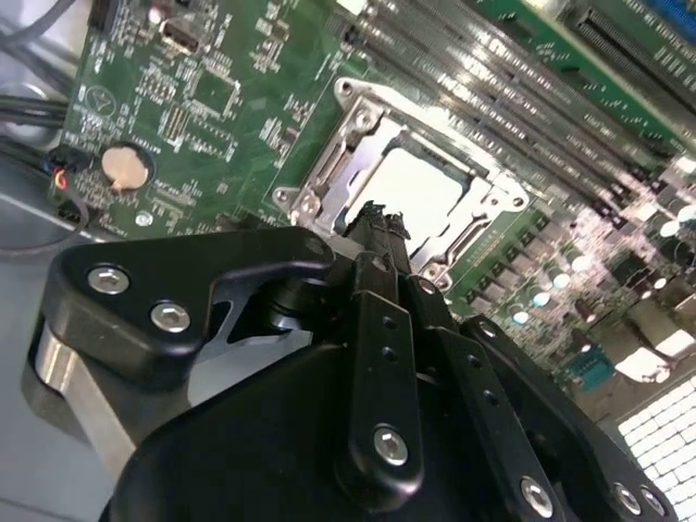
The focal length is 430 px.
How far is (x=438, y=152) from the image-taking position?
0.607 ft

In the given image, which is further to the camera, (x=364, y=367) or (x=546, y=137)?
(x=546, y=137)

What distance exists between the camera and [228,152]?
0.623 feet

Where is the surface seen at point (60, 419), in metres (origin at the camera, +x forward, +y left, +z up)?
(0.076, 0.051, -0.029)

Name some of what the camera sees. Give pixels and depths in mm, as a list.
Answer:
- green motherboard [206, 120]: 182 mm

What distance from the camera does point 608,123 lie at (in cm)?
17.7

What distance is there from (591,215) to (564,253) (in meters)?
0.02

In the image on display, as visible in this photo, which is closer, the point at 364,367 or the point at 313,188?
the point at 364,367

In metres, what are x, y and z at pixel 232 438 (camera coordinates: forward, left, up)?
(0.060, 0.016, -0.025)

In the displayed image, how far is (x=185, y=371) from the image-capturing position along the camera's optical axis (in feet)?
0.23

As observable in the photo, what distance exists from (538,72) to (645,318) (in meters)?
0.14

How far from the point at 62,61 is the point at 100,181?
52 millimetres

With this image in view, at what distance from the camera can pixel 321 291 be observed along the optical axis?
109 millimetres

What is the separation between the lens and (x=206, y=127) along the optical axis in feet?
0.60

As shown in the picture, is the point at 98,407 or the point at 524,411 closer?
the point at 98,407

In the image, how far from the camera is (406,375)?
7.8 centimetres

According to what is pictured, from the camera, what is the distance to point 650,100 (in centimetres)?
17.0

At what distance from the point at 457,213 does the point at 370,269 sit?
0.309ft
